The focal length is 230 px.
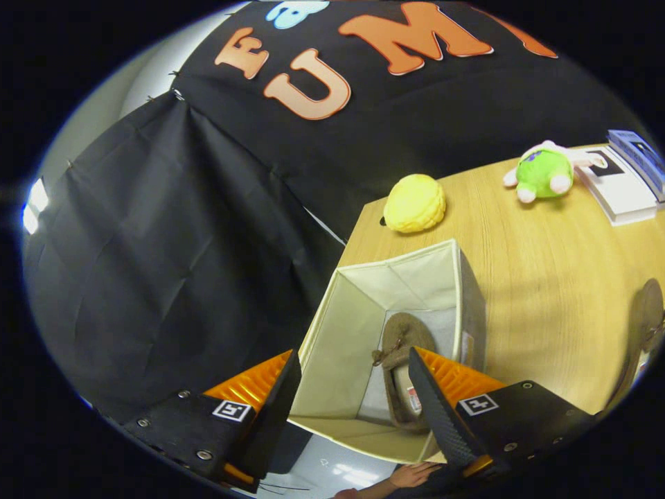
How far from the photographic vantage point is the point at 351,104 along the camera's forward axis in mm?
627

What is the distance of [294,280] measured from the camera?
105.8 centimetres

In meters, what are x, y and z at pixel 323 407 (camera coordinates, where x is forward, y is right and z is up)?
(0.246, -0.020, -0.253)

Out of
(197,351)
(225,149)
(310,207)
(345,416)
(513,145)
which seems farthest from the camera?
(310,207)

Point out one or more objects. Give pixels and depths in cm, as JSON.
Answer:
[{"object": "table", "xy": [546, 277], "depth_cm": 23.1}, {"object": "single open storage box", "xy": [346, 333], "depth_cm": 31.5}]

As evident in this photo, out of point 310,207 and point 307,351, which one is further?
point 310,207

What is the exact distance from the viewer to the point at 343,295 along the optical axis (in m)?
0.331

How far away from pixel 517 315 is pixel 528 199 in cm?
25.8

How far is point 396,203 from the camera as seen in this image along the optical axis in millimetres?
512

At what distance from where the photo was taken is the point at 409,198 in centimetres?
48.7

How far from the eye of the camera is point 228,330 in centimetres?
77.8

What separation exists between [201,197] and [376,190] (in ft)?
2.402

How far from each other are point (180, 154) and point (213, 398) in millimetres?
1124

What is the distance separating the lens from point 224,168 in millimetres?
901

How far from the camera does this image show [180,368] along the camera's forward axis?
0.602 meters

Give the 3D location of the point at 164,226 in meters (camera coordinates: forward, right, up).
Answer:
(0.714, -0.667, 0.109)

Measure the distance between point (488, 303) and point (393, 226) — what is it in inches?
12.01

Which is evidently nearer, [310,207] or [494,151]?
[494,151]
